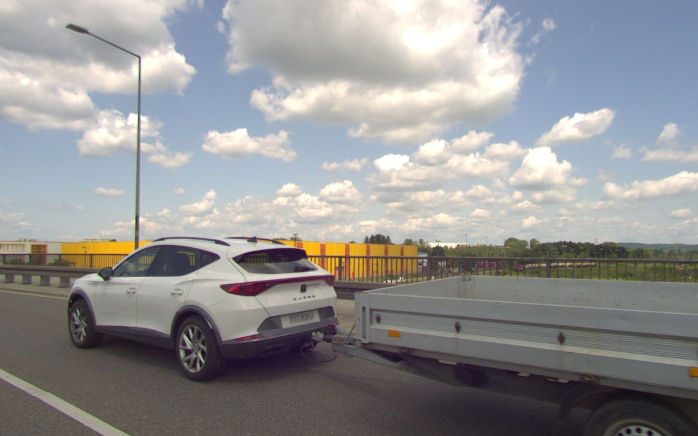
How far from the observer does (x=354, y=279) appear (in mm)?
4249

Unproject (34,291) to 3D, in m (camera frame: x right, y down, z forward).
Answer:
(-9.75, 2.21, 14.12)

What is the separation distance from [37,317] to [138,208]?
8841 millimetres

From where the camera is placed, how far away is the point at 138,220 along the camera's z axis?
17.5m

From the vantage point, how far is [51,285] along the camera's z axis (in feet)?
51.8

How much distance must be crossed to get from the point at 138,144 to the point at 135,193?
182cm

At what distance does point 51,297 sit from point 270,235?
11.2m

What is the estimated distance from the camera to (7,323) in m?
8.55

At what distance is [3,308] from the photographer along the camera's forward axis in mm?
10974

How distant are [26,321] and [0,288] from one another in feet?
28.6

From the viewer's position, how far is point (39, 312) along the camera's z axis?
1009cm

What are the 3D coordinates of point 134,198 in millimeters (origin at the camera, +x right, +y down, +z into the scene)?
(-8148, -700, 17549)

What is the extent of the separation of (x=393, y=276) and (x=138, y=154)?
15.9 m

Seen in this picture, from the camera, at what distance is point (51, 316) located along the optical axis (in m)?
9.50

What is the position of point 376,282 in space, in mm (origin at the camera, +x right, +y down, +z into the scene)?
(261, 595, 4384)

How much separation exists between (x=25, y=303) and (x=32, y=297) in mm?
1227

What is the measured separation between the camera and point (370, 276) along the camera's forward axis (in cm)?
443

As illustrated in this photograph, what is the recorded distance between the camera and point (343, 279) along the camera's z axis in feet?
13.8
